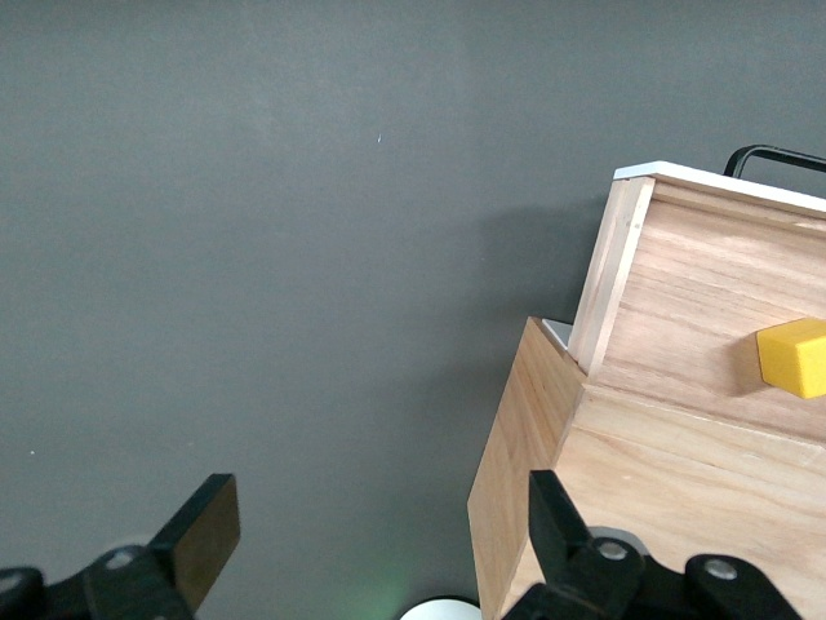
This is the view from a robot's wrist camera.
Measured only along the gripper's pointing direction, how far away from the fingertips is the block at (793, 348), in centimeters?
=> ~23.8 centimeters
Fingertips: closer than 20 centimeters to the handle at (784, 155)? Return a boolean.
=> False
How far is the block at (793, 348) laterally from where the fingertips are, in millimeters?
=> Right by 313 millimeters
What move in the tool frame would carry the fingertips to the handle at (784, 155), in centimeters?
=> Right by 29.1 centimeters, up by 16.5 centimeters, forward by 23.1 centimeters
